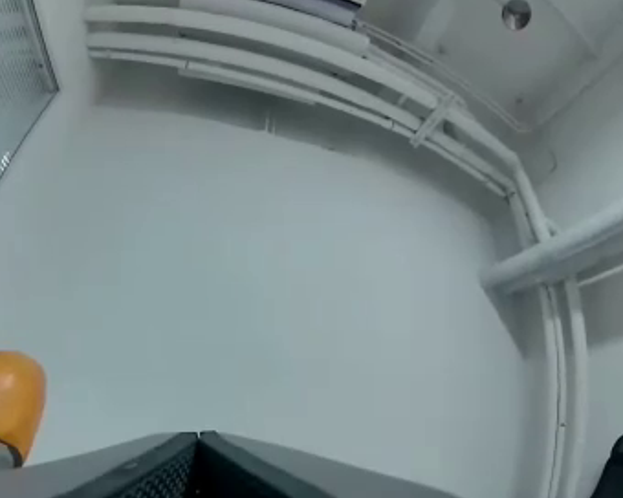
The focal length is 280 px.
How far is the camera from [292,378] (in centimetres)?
106.9

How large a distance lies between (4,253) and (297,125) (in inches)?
69.82

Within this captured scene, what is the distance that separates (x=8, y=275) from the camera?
0.652 meters

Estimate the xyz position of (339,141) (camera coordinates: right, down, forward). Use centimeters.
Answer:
(20.7, -69.9, 188.9)

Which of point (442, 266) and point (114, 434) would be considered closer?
point (114, 434)

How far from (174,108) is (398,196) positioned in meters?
1.473

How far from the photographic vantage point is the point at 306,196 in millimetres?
1533

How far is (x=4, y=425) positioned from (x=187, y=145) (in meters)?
1.532

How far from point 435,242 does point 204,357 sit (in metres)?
1.572

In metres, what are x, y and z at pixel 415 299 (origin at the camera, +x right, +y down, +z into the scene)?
(0.573, 0.259, 1.570)

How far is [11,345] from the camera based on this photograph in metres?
0.573

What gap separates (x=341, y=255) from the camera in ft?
4.779

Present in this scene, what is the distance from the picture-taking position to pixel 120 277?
908 mm

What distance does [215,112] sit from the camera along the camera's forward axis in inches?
61.77

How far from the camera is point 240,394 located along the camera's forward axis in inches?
37.16

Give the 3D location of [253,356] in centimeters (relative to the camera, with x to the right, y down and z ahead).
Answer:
(-21.1, 42.3, 103.3)

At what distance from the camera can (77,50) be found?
96.2 centimetres

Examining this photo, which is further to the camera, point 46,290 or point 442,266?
point 442,266

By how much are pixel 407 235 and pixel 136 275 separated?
4.966 ft

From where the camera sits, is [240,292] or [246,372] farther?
[240,292]

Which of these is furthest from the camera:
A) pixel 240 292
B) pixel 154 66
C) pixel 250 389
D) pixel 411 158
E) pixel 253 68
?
pixel 411 158

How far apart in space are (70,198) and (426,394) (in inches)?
78.38

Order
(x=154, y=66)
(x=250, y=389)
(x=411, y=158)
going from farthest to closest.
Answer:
(x=411, y=158), (x=154, y=66), (x=250, y=389)
